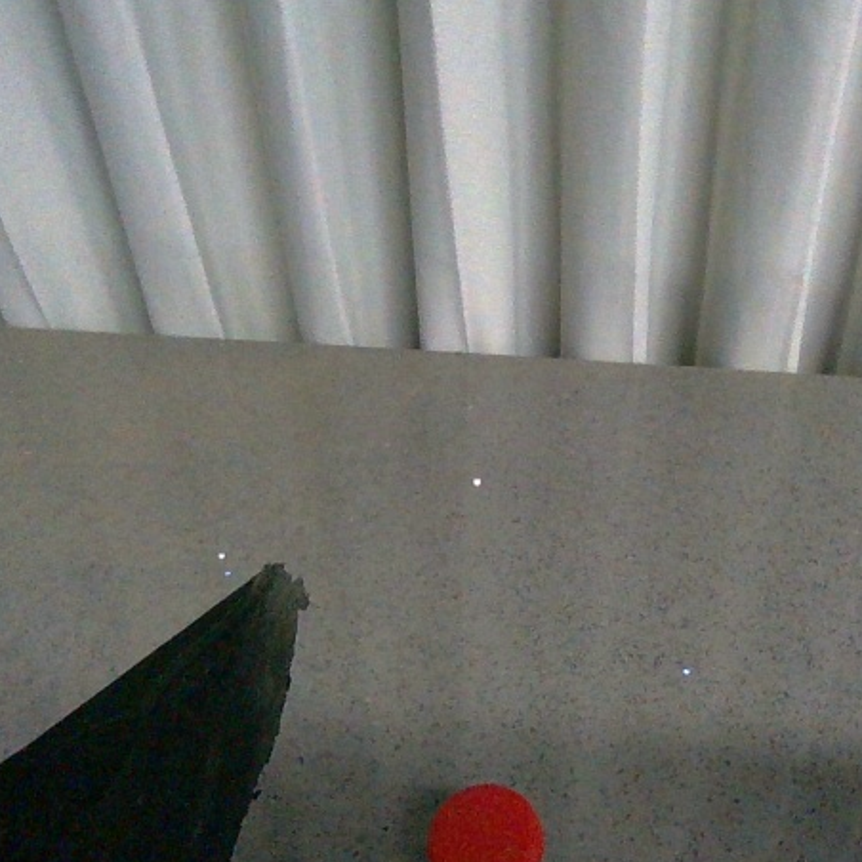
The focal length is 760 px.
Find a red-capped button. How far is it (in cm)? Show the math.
Position in the image: (487, 834)
Edges: (430, 832), (544, 832)
Apparent size = 544 - 430 = 114 px
Real size ≈ 3.7 cm
Depth = focal length * real size / apparent size = 760 * 3.7 / 114 = 24.7 cm
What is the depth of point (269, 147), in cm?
62.5
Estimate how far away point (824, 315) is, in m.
0.676
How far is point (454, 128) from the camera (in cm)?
59.0
